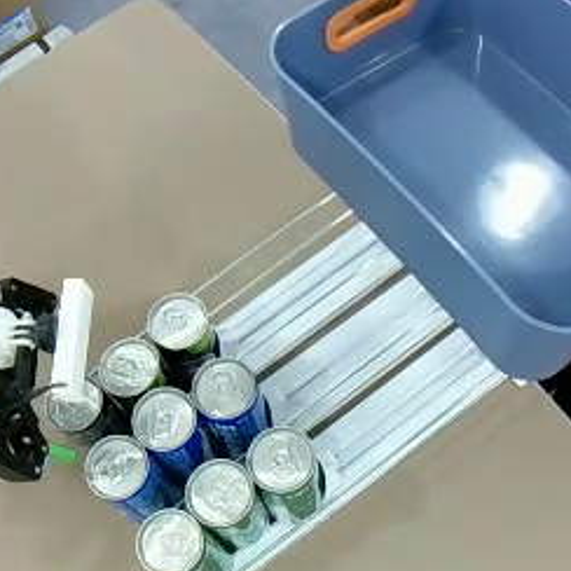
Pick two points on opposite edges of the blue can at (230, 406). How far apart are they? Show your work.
Actual size ≈ 4.5 cm
Edges: (207, 420), (257, 391)
Apparent size = √((257 - 207)² + (420 - 391)²) = 58 px
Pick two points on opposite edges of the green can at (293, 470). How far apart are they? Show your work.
Actual size ≈ 4.9 cm
Edges: (258, 488), (317, 459)
Apparent size = √((317 - 258)² + (488 - 459)²) = 66 px
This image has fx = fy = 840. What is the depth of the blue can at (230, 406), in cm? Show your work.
Distance = focal length · actual size / apparent size = 840 · 4.5 / 58 = 65.2 cm
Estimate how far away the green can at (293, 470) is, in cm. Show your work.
Distance = focal length · actual size / apparent size = 840 · 4.9 / 66 = 62.4 cm
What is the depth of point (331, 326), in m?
0.809
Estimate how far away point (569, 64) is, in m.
0.536
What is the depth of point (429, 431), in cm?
76.2
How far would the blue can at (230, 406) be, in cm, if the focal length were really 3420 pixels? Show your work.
Distance = focal length · actual size / apparent size = 3420 · 4.5 / 58 = 265.3 cm
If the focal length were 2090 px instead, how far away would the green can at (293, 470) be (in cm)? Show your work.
Distance = focal length · actual size / apparent size = 2090 · 4.9 / 66 = 155.2 cm
